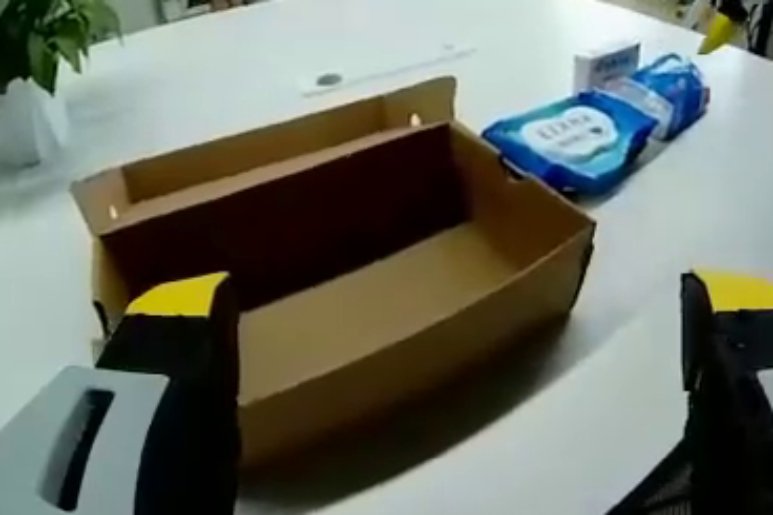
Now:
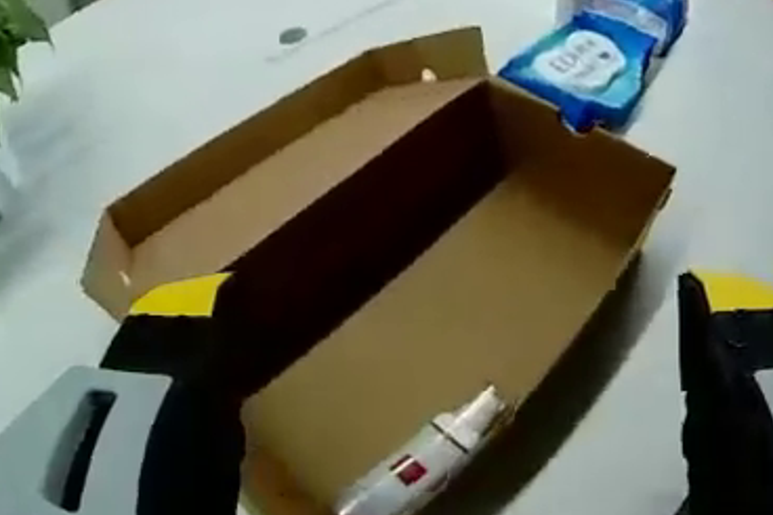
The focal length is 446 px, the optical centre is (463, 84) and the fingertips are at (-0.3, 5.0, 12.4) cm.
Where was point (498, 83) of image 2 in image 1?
[460, 128]
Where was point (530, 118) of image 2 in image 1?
[480, 163]
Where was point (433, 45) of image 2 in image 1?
[421, 92]
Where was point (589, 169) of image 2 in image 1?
[518, 213]
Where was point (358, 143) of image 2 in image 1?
[326, 156]
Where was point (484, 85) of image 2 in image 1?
[445, 127]
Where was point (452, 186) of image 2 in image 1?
[411, 214]
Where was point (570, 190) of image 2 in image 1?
[503, 233]
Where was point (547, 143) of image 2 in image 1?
[490, 187]
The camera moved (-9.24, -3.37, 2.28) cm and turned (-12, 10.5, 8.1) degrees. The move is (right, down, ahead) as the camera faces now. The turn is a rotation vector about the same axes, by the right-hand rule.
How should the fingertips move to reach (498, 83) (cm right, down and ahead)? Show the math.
Match in image 1: (460, 128)
Lens distortion: small
With the camera's turn undone = (460, 128) rotated by (12, -10.5, -8.1) degrees = (377, 40)
Shift in x = 377 − 498 = -121 px
Pixels from centre = 377 − 463 = -86 px
Depth = (focal length × move right − pixels from centre × move ahead) ÷ shift = (446 × (-9.24) − (-86) × 2.28) ÷ (-121) = (-4121.04 − (-196.08)) ÷ (-121) = -3924.96 ÷ (-121) = 32.4 cm
Right of the camera = (x − centre x) × depth ÷ focal length = (498 − 463) × 32.4 ÷ 446 = 2.5 cm
Down from the camera = (y − centre y) × depth ÷ focal length = (83 − 84) × 32.4 ÷ 446 = -0.1 cm
Offset = (right, down, depth) − fingertips = (2.5, -0.1, 32.4) − (-0.3, 5.0, 12.4) = (2.8, -5.1, 20.0) cm
Would the fingertips close on that exact spot? no
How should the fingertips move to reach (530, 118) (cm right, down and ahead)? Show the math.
Match in image 1: (480, 163)
Lens distortion: small
With the camera's turn undone = (480, 163) rotated by (12, -10.5, -8.1) degrees = (402, 72)
Shift in x = 402 − 530 = -128 px
Pixels from centre = 402 − 463 = -61 px
Depth = (focal length × move right − pixels from centre × move ahead) ÷ shift = (446 × (-9.24) − (-61) × 2.28) ÷ (-128) = (-4121.04 − (-139.08)) ÷ (-128) = -3981.96 ÷ (-128) = 31.1 cm
Right of the camera = (x − centre x) × depth ÷ focal length = (530 − 463) × 31.1 ÷ 446 = 4.7 cm
Down from the camera = (y − centre y) × depth ÷ focal length = (118 − 84) × 31.1 ÷ 446 = 2.4 cm
Offset = (right, down, depth) − fingertips = (4.7, 2.4, 31.1) − (-0.3, 5.0, 12.4) = (5.0, -2.6, 18.7) cm
Would the fingertips close on that exact spot? no
